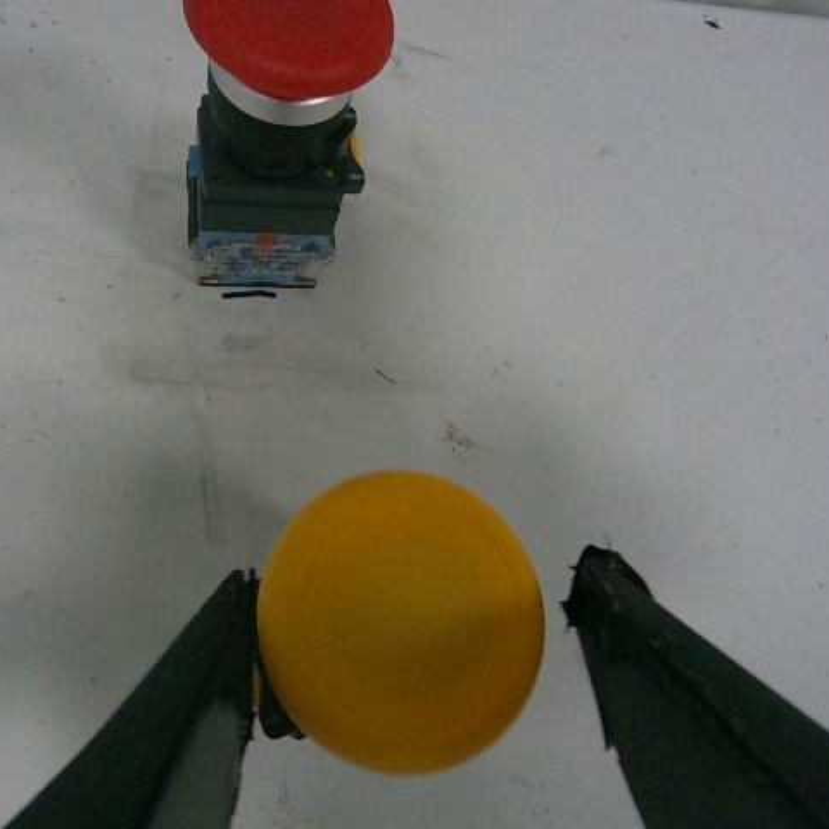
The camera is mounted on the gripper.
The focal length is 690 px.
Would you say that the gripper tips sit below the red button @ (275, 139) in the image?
yes
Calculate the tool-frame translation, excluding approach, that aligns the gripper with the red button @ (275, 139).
left 0.019 meters; up 0.050 meters
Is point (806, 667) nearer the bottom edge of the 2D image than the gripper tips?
yes
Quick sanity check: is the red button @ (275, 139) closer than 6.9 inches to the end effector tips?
yes
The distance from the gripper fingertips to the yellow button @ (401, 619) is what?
0.015 meters
